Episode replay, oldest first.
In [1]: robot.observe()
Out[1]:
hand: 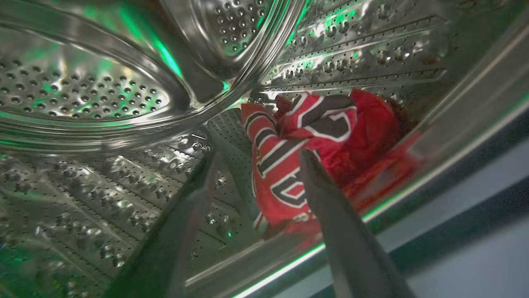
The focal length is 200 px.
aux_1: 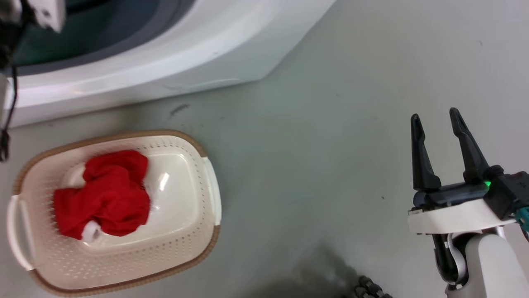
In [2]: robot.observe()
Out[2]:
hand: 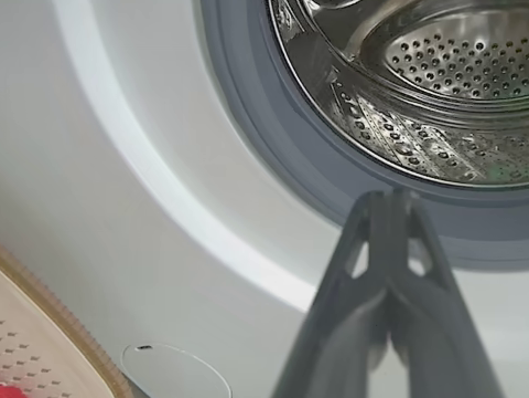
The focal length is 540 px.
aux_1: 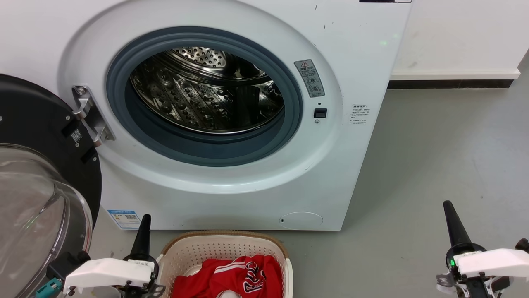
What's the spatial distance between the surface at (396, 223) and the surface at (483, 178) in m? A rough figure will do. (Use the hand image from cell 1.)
0.05 metres
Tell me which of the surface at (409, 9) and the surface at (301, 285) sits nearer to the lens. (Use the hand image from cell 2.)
the surface at (301, 285)
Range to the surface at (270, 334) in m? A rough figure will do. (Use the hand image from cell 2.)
0.48 metres
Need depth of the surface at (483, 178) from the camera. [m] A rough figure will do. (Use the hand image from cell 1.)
0.10 metres
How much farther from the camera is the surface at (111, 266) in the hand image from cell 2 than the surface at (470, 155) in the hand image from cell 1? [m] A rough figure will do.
0.40 metres
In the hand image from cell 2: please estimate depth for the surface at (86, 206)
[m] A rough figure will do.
0.46 metres
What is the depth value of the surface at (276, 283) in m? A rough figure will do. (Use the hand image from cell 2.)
0.45 metres
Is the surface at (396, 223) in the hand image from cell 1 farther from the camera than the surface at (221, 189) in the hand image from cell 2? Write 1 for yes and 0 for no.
0
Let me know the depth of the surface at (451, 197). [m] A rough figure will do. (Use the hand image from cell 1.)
0.11 metres
